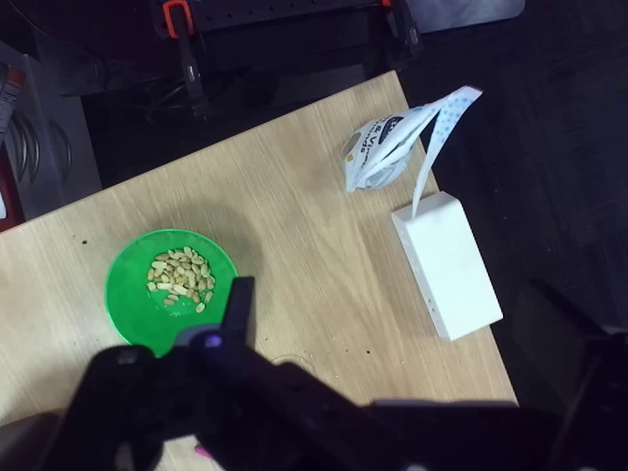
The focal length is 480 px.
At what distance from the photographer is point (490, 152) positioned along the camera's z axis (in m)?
1.455

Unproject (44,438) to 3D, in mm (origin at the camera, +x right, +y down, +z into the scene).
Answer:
(-319, 241, 558)

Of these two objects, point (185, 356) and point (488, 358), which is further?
point (488, 358)

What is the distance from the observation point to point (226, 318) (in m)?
0.128

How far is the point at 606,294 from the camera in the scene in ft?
5.032

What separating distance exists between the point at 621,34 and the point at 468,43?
1.586ft

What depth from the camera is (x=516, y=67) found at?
4.730 ft

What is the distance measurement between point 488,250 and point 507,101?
45.0 cm

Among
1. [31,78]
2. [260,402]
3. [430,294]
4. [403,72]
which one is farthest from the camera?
[403,72]

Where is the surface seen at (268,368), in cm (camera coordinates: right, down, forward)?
(-0.9, 2.7, 9.6)

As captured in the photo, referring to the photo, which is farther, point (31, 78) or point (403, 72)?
point (403, 72)

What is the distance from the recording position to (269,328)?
0.649 metres

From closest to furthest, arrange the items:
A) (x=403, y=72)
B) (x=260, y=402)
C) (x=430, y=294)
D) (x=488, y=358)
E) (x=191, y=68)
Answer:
(x=260, y=402), (x=191, y=68), (x=430, y=294), (x=488, y=358), (x=403, y=72)

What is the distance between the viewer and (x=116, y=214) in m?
0.609

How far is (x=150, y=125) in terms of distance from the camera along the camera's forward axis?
1329 mm

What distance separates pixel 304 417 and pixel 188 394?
0.040 metres

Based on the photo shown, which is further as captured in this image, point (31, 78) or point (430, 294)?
point (31, 78)

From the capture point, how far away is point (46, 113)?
1.007m

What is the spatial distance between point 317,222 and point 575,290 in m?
1.209

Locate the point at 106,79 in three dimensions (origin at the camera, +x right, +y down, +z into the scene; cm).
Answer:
(-24.7, -18.6, 56.5)

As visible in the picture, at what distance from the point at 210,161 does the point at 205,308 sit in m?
0.192

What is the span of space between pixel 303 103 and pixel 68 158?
2.060 ft

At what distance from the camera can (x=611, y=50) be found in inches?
58.17
